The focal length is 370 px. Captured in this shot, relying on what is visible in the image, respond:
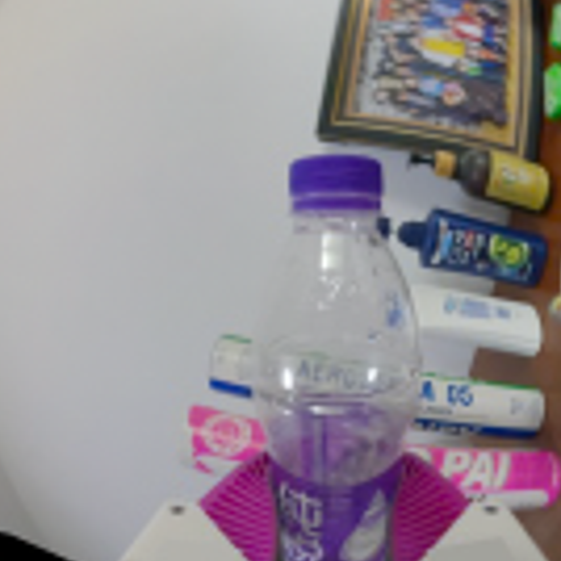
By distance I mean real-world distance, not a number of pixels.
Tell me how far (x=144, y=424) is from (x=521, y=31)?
3.617ft

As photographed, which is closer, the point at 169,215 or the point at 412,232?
the point at 412,232

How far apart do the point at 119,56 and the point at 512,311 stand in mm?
887

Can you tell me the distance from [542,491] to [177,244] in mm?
683

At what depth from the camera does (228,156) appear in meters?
0.63

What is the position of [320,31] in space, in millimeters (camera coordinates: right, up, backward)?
(51, 452, -544)

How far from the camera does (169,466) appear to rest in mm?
798

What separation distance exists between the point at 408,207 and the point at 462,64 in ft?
0.86

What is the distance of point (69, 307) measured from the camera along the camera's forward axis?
764mm

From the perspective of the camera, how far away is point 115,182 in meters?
0.68

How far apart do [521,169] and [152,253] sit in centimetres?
64.5

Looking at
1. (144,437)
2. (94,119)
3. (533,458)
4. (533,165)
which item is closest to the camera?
(533,458)

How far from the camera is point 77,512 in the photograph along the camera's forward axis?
99.4cm

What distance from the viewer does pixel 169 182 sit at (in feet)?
2.17

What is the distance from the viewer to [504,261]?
39.3 cm

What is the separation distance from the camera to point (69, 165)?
27.43 inches

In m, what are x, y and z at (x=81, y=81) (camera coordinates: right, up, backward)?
(-0.488, 0.469, -0.658)

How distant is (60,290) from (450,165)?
83.7cm

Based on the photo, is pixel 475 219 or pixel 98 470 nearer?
pixel 475 219

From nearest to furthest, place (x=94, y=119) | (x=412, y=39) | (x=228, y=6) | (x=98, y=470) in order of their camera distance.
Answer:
(x=412, y=39), (x=228, y=6), (x=94, y=119), (x=98, y=470)

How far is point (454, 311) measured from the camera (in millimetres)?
394

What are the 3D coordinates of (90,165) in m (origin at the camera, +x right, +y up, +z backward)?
(-0.423, 0.253, -0.689)

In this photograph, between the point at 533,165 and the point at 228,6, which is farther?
the point at 228,6
